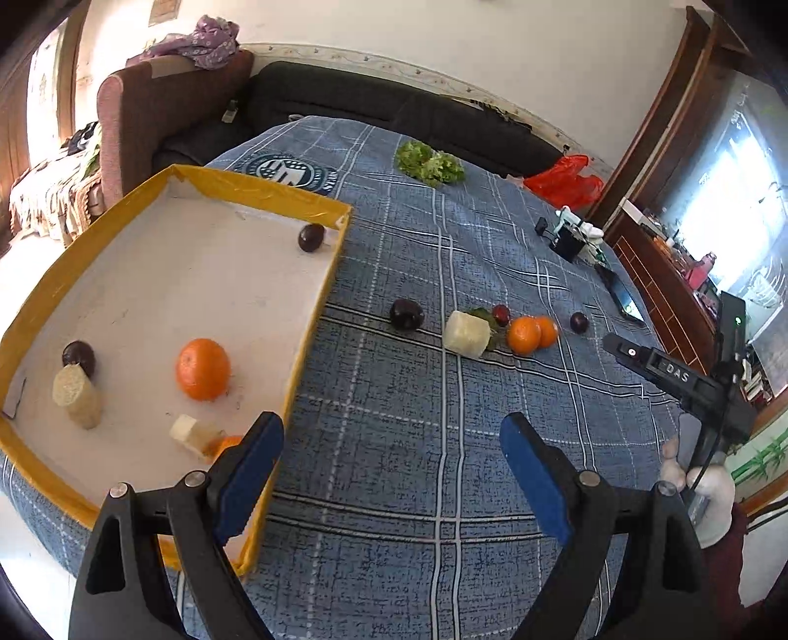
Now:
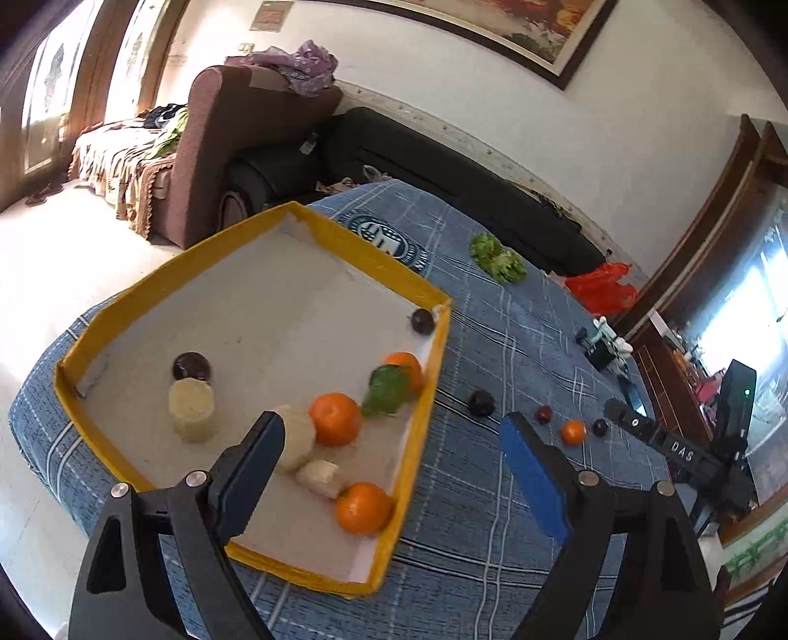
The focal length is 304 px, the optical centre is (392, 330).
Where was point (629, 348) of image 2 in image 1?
[600, 233]
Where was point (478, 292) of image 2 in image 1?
[403, 198]
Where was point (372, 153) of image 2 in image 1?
[295, 102]
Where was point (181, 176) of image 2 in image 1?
[111, 185]
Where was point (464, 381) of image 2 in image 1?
[384, 293]
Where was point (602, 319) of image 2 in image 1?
[564, 208]
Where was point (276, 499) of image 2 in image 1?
[162, 470]
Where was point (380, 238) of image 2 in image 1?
[283, 171]
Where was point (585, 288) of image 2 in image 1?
[547, 186]
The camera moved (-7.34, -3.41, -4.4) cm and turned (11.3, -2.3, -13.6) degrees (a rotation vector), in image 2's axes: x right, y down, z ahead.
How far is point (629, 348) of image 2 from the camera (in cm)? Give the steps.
In image 1: (600, 233)
Lens distortion: too large to triangulate
Depth by eye ~ 51.0 cm
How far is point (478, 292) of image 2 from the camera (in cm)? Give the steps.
In image 1: (403, 198)
Lens distortion: too large to triangulate
Depth by eye ~ 49.0 cm
